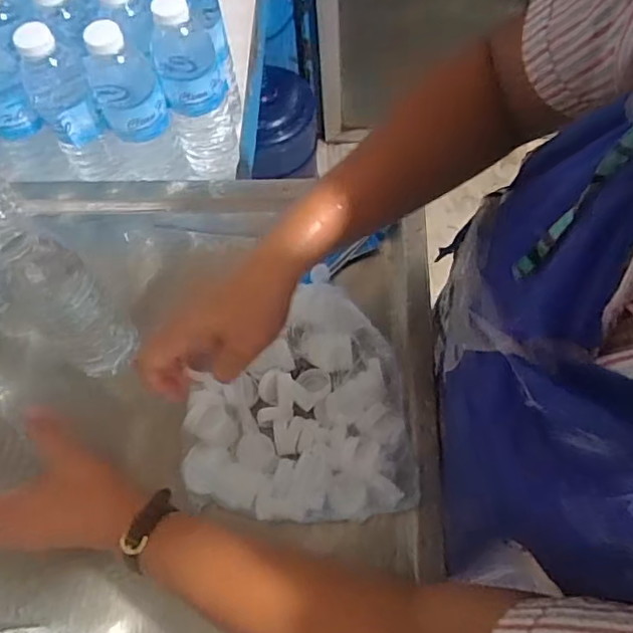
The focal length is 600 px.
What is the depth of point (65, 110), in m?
0.546
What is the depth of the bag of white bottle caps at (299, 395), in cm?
51.1
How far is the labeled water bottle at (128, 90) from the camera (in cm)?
58.3
